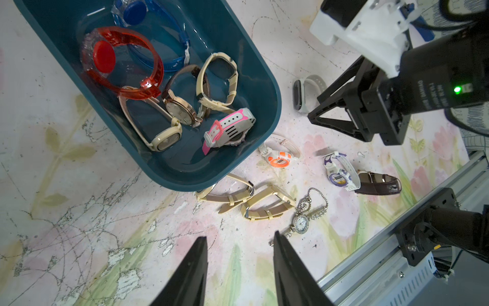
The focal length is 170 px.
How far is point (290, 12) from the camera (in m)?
0.30
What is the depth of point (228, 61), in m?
0.22
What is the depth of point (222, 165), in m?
0.18
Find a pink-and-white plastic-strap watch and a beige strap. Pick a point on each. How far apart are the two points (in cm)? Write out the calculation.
Pink-and-white plastic-strap watch: pixel (228, 131), depth ~ 20.3 cm
Beige strap: pixel (275, 212), depth ~ 23.7 cm
Difference in the image plane ~ 12.0 cm
Depth difference = 23.7 - 20.3 = 3.4 cm
Distance = sqrt(difference in the image plane**2 + depth difference**2) = sqrt(12.0**2 + 3.4**2) = 12.5 cm
